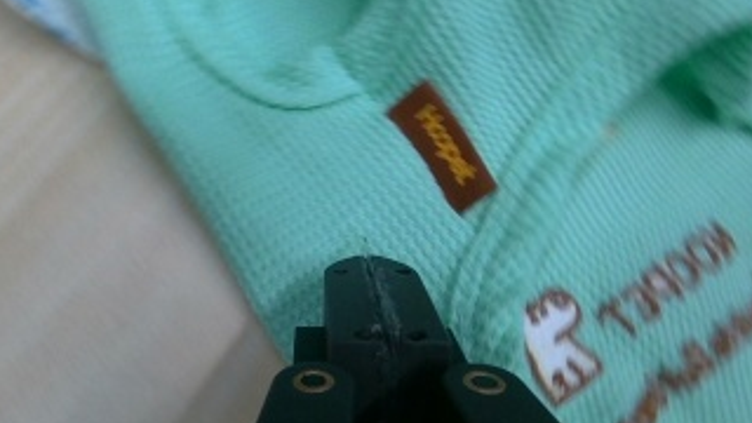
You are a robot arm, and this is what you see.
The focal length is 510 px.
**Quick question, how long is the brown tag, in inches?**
1.3

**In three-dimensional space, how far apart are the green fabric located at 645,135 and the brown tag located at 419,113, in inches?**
2.5

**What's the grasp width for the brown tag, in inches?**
0.5

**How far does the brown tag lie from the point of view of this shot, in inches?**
5.1

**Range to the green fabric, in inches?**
5.5

